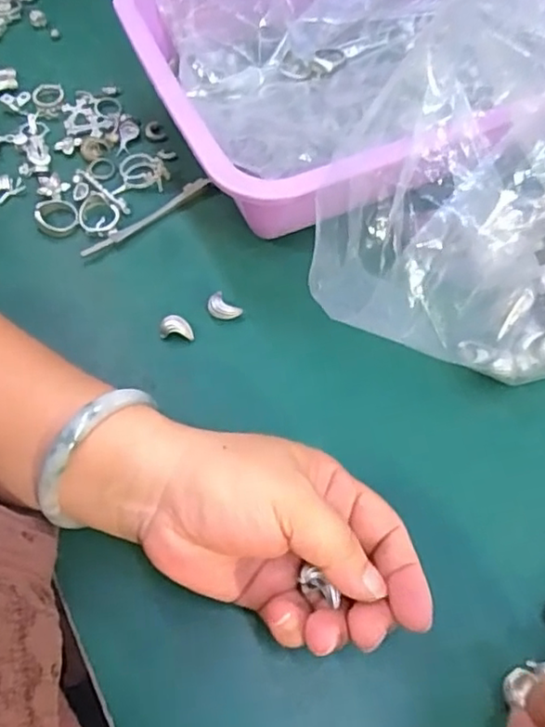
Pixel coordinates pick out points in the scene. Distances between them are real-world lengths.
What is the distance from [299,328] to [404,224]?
0.275ft

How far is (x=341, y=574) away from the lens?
9.94 inches

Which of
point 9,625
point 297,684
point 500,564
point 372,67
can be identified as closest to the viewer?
point 9,625

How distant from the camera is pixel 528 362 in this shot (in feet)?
1.163

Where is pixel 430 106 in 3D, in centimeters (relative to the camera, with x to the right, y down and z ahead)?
(7.7, -12.7, 30.1)

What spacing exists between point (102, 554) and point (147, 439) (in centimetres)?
7.5

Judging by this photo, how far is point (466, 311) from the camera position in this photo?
0.343m

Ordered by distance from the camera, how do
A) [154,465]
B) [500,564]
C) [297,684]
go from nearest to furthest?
[154,465]
[297,684]
[500,564]

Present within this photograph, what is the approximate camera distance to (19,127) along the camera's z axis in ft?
1.355

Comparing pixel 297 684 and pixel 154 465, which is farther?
pixel 297 684

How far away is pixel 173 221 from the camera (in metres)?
0.391

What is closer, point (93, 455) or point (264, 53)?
point (93, 455)

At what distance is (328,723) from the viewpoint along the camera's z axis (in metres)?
0.281

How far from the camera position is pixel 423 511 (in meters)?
0.327

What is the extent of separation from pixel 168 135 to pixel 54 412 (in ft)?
0.785

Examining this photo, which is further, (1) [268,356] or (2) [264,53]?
(2) [264,53]

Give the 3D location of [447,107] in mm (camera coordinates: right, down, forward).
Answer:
(86, -127, 304)

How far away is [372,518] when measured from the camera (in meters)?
0.274

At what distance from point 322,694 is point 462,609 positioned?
0.075 metres

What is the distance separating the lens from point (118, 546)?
29.7cm

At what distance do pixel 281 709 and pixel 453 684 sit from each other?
7.5 centimetres

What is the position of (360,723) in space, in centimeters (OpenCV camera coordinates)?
(3.6, 15.1, 28.2)

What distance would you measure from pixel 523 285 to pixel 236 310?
161mm
